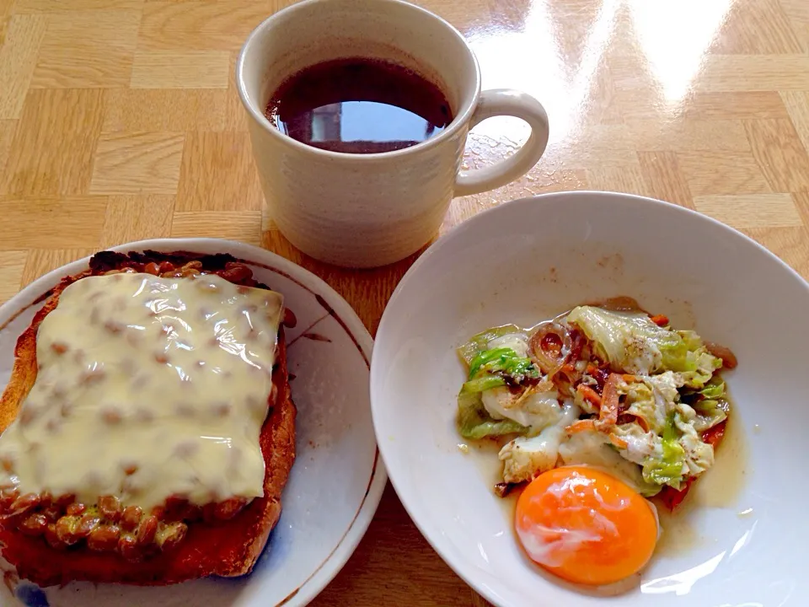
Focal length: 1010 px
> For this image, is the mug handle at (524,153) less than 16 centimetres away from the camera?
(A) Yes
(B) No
B
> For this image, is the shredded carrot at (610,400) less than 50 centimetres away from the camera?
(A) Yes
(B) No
A
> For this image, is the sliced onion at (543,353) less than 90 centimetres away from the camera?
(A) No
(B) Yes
B
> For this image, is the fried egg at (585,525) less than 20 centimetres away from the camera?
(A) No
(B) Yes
A
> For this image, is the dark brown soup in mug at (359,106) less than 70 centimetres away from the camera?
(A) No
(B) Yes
B
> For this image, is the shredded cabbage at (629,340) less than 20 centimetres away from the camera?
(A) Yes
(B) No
B
